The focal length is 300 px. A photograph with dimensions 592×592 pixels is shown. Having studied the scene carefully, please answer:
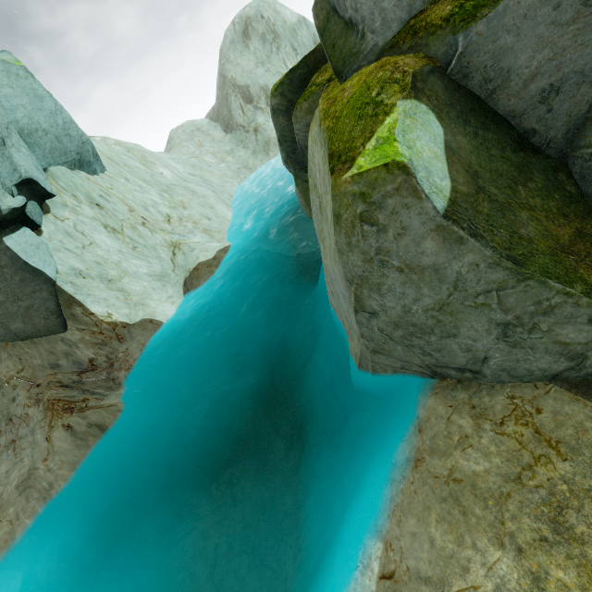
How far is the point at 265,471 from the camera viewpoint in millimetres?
13086

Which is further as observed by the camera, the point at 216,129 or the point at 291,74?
the point at 216,129

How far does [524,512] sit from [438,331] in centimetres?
297

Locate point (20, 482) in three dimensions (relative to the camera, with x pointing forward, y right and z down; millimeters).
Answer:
(10828, -10067, 6818)

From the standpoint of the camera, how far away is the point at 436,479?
5.42m

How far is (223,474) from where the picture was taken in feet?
43.6

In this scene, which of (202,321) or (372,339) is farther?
(202,321)

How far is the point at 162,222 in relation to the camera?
20.1m

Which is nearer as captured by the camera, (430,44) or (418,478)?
(430,44)

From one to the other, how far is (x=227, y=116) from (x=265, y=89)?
5.37 meters

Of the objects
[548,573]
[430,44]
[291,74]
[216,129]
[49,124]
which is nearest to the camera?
[548,573]

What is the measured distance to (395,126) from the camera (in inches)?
176

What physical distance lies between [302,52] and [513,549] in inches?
1818

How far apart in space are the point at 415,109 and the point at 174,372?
14.5 m

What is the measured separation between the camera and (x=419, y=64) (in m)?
4.64

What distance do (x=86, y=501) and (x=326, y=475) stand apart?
912 centimetres

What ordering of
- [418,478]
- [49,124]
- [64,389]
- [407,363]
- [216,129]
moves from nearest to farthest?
[418,478], [407,363], [64,389], [49,124], [216,129]

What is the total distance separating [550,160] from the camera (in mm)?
5098

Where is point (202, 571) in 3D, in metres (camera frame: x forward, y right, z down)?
(10.93, -3.47, 10.16)

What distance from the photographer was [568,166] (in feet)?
16.8

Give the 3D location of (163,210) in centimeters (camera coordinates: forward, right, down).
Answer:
(2067, -927, -598)

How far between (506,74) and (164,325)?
16636mm

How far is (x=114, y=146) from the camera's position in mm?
22078
